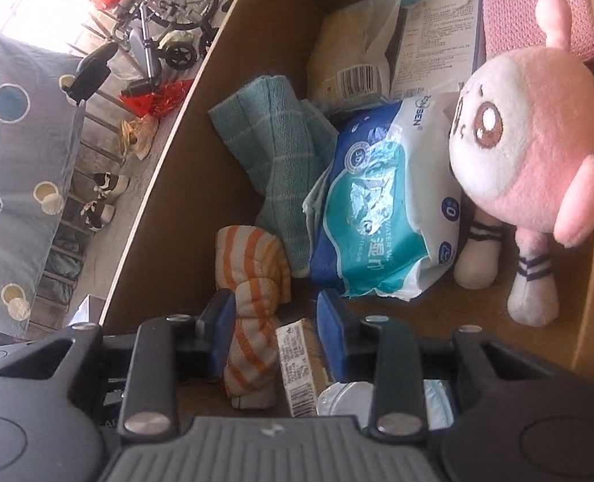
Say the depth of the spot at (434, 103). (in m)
0.25

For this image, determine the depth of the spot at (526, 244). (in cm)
19

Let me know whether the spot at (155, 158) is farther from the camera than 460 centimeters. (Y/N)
N

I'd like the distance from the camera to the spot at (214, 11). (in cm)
194

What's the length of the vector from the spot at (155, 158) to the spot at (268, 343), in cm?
187

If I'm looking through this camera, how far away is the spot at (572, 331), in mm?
185

